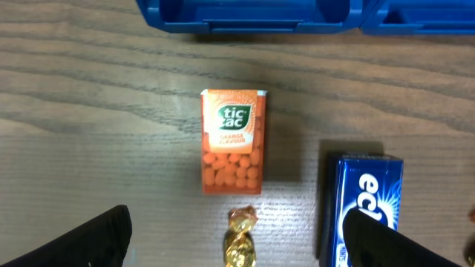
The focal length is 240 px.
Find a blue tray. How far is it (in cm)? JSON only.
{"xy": [177, 15], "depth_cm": 12.5}
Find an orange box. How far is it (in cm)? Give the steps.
Pixel: (233, 107)
Endpoints: (232, 194), (233, 90)
Size in the image = √((233 - 232)² + (194 - 90)²) = 104 px
Actual size ≈ 6.4 cm
Depth = focal length · actual size / size in the image = 240 · 6.4 / 104 = 14.8 cm
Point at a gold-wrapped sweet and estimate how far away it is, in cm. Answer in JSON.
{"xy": [240, 252], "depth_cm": 15.4}
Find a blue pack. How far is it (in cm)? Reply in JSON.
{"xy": [364, 184], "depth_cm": 13.5}
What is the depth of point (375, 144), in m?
0.156
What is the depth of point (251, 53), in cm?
15.2
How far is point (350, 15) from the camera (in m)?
0.108
